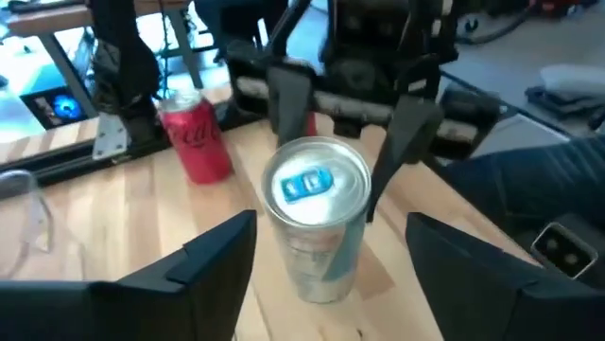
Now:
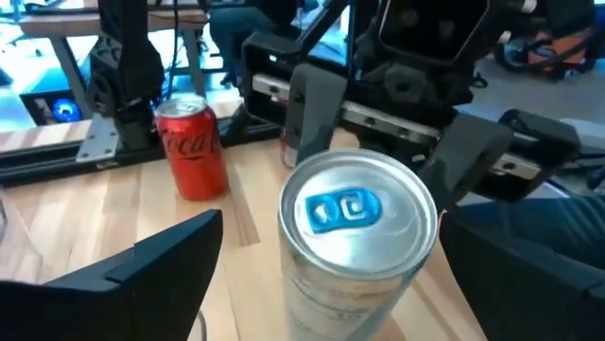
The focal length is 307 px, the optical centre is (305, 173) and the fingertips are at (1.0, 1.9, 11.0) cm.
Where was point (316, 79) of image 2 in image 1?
[285, 79]
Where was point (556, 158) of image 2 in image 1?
[488, 123]
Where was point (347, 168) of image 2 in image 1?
[307, 153]
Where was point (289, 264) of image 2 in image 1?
[277, 229]
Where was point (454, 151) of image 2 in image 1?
[399, 127]
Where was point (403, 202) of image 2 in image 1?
[348, 172]
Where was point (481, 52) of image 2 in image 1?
[419, 42]
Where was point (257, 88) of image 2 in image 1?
[241, 88]
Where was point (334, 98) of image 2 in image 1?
[302, 93]
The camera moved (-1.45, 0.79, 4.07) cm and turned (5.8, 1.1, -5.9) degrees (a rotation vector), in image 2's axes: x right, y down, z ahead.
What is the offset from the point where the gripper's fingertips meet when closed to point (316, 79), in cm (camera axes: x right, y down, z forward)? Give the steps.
In image 1: (285, 79)
Lens distortion: small
Without the rotation = (285, 79) rotated by (-5.8, -1.1, 5.9) degrees = (288, 110)
Parallax in y = 110 - 79 = 31 px
Pixels from centre = 110 - 173 = -63 px
Depth = (focal length * move down - pixels from centre * move ahead) / parallax = (307 * 0.79 - (-63) * 4.07) / 31 = (242.53 - (-256.41)) / 31 = 498.94 / 31 = 16.1 cm
Right of the camera = (x - centre x) * depth / focal length = (316 - 305) * 16.1 / 307 = 0.6 cm
Down from the camera = (y - centre y) * depth / focal length = (79 - 173) * 16.1 / 307 = -4.9 cm
Offset = (right, down, depth) - fingertips = (0.6, -4.9, 16.1) - (1.0, 1.9, 11.0) = (-0.4, -6.8, 5.1) cm
Between the fingers? no
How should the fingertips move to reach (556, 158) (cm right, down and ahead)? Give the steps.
In image 1: (488, 123)
Lens distortion: small
Without the rotation = (488, 123) rotated by (-5.8, -1.1, 5.9) degrees = (481, 173)
Parallax in x = 481 - 556 = -75 px
Pixels from centre = 481 - 305 = 176 px
Depth = (focal length * move right - pixels from centre * move ahead) / parallax = (307 * (-1.45) - 176 * 4.07) / (-75) = (-445.15 - 716.32) / (-75) = -1161.47 / (-75) = 15.5 cm
Right of the camera = (x - centre x) * depth / focal length = (556 - 305) * 15.5 / 307 = 12.7 cm
Down from the camera = (y - centre y) * depth / focal length = (158 - 173) * 15.5 / 307 = -0.8 cm
Offset = (right, down, depth) - fingertips = (12.7, -0.8, 15.5) - (1.0, 1.9, 11.0) = (11.7, -2.7, 4.5) cm
Between the fingers? no
